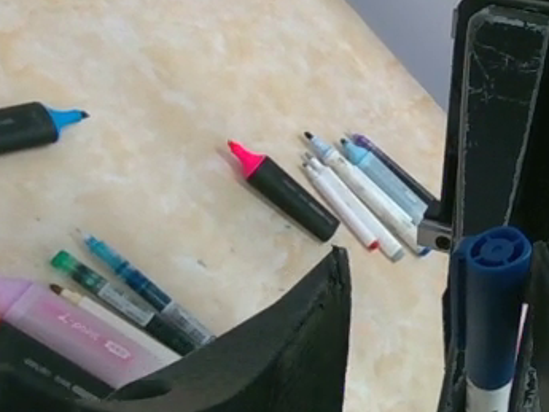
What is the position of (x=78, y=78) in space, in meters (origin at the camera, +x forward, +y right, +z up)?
(0.486, -0.123, 0.084)

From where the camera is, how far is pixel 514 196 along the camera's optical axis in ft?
0.56

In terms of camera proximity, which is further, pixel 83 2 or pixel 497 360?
pixel 83 2

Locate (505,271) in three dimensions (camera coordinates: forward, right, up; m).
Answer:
(0.123, 0.043, -0.012)

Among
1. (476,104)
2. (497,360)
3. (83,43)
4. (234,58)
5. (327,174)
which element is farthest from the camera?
(234,58)

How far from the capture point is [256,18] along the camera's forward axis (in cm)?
63.3

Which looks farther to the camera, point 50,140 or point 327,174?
point 327,174

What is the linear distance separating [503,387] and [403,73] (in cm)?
60.3

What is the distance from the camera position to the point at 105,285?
402 millimetres

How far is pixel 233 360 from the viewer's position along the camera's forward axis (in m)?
0.09

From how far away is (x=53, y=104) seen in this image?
46.4cm

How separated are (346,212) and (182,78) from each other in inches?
6.19

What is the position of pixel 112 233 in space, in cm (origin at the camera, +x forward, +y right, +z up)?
(43.2, -9.0, -1.5)

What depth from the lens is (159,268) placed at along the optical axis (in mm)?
435

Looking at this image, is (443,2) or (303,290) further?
(443,2)

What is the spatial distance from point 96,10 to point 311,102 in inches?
7.10

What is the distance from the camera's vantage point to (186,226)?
0.46 m

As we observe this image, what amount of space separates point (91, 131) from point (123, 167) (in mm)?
31

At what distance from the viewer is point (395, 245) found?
0.54 meters

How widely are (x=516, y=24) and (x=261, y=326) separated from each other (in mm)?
106

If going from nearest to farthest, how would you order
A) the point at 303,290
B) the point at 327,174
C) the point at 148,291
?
the point at 303,290 < the point at 148,291 < the point at 327,174

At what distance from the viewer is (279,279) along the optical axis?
47.3 centimetres

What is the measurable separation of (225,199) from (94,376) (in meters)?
0.16
